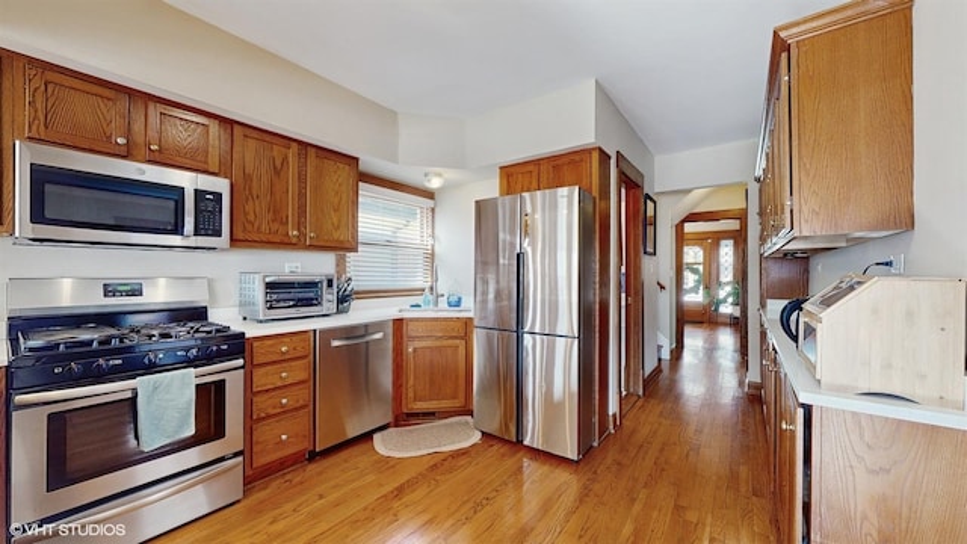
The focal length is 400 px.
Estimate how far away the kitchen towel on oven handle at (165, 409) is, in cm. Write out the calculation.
Edge pixels: (165, 372), (165, 446)
Physical span ≈ 34.5 cm
Span in the image = 446 − 372 = 74 px
Distance from the camera = focal length × physical span / span in the image = 400 × 34.5 / 74 = 186.5 cm
